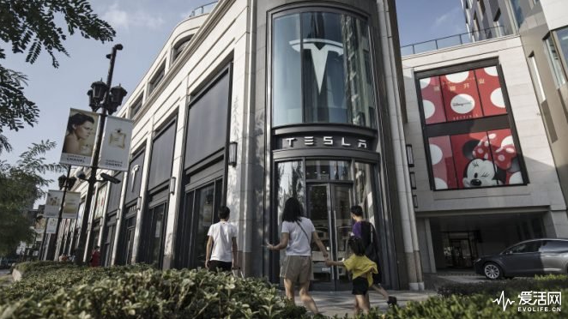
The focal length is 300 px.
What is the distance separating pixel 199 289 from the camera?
2.55 metres

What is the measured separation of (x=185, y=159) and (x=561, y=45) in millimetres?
20766

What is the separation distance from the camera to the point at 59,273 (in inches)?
285

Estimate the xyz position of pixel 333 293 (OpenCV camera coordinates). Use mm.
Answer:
(1328, 3615, 8141)

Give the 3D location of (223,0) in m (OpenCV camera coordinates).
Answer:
(-2.52, -6.64, 12.61)

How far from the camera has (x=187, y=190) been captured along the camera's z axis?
1368 centimetres

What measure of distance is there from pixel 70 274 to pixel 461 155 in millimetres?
21089

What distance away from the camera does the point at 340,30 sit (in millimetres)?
10835

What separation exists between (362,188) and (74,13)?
8.31m

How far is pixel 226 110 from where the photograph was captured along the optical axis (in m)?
11.7

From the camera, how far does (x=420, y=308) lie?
2618 mm

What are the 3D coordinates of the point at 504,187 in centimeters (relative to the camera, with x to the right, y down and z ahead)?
(1343, 170, 1845)

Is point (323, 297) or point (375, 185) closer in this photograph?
point (323, 297)

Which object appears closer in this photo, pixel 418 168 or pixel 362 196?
pixel 362 196

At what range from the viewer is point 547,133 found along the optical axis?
1838cm

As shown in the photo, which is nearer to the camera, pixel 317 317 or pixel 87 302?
pixel 87 302

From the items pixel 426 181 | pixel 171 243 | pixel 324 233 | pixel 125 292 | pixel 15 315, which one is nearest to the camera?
pixel 15 315

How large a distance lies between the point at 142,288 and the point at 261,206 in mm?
6906

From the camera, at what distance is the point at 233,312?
2.42m

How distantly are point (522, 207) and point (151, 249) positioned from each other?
2164 cm

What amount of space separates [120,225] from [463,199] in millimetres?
23177

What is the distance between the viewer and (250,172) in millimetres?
9711

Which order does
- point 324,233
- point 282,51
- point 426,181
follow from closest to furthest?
point 324,233 → point 282,51 → point 426,181
